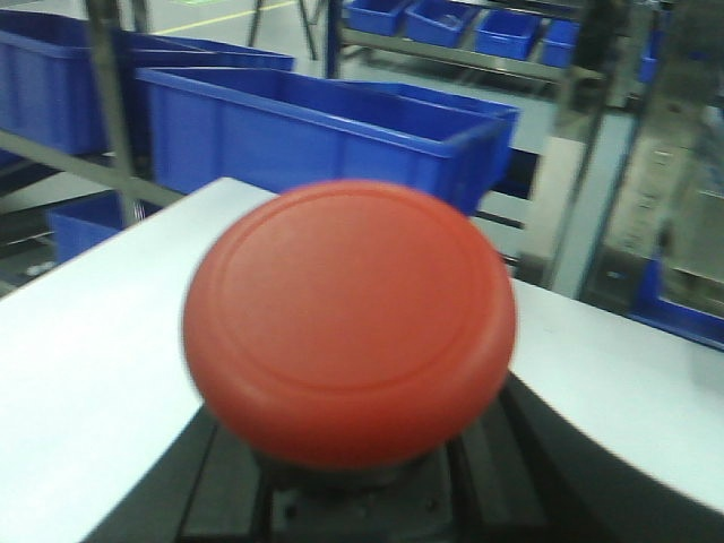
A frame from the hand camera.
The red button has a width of 4.3 centimeters.
